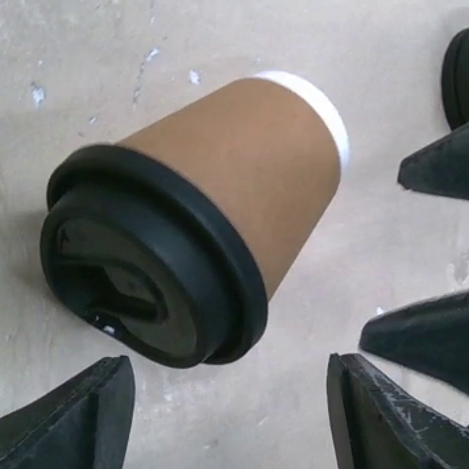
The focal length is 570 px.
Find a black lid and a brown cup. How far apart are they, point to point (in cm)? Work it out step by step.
Black lid: at (148, 261), depth: about 16.5 cm
Brown cup: at (186, 206), depth: about 16.2 cm
Difference in the image plane: about 2.0 cm
Depth difference = 16.5 - 16.2 = 0.3 cm
Total distance = sqrt(difference in the image plane^2 + depth difference^2) = sqrt(2.0^2 + 0.3^2) = 2.0 cm
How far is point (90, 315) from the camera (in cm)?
20.8
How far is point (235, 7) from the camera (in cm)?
27.0
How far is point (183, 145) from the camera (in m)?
0.178
